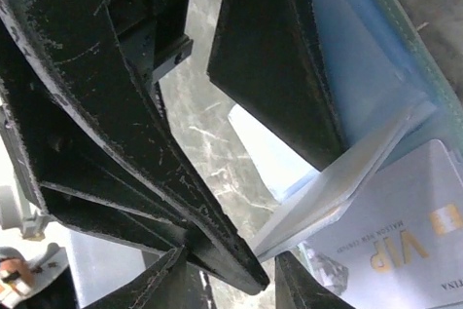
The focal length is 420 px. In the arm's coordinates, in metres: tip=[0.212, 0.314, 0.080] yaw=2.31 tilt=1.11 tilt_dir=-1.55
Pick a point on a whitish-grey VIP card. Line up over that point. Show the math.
Whitish-grey VIP card: pixel (418, 236)
Where the gripper would land: (228, 257)
Error right in the image ≈ 0.028 m
Error up in the image ≈ 0.003 m
Image right, in the arm's axes = (cos(yaw), sin(yaw)) = (cos(2.31), sin(2.31)) = (-0.674, 0.739)
Image up, in the arm's axes = (-sin(yaw), cos(yaw)) = (-0.739, -0.674)
Move = error right × image right + error up × image up = 0.028 × (-0.674, 0.739) + 0.003 × (-0.739, -0.674) = (-0.021, 0.019) m
New position = tip + move = (0.212, 0.314) + (-0.021, 0.019) = (0.191, 0.333) m
Length of the move = √((-0.021)² + 0.019²) = 0.028 m
Lined up already (within 0.02 m)? 0.028 ≥ 0.02, so no
